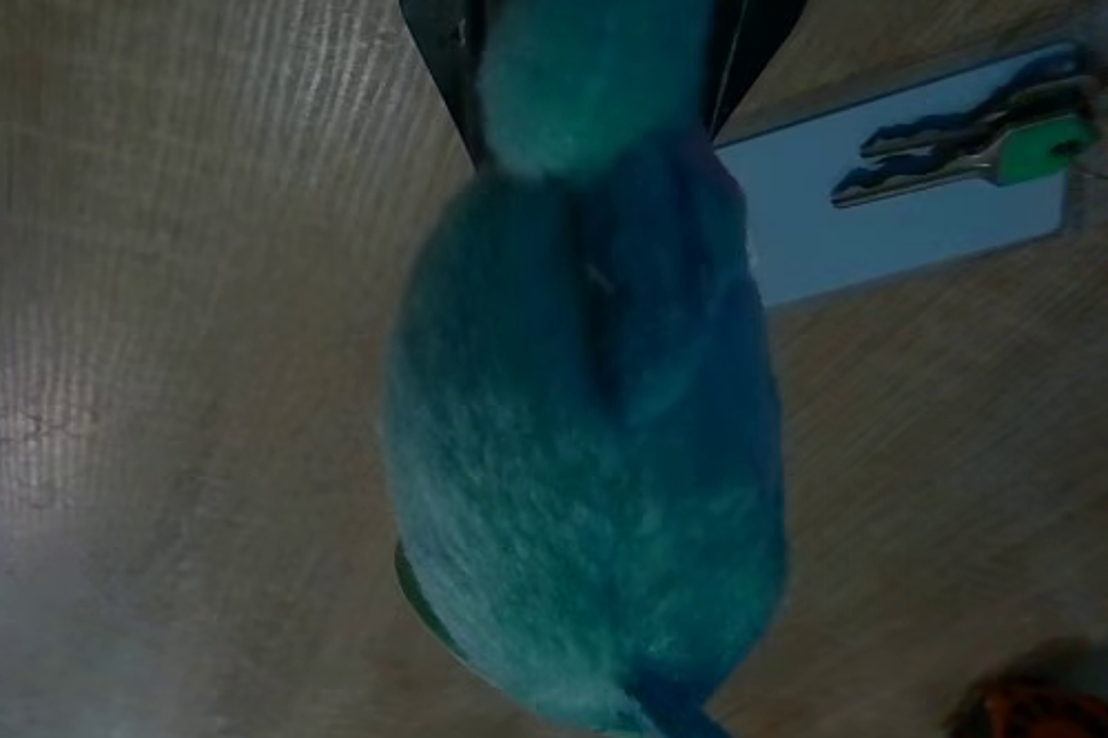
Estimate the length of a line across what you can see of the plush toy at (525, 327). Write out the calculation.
Physical size ≈ 3.3 cm
Opposite edges: (392, 333), (762, 317)
Apparent size = √((762 − 392)² + (333 − 317)²) = 370 px
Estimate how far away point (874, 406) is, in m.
0.241
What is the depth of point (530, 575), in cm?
7.7
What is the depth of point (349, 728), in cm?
43.2
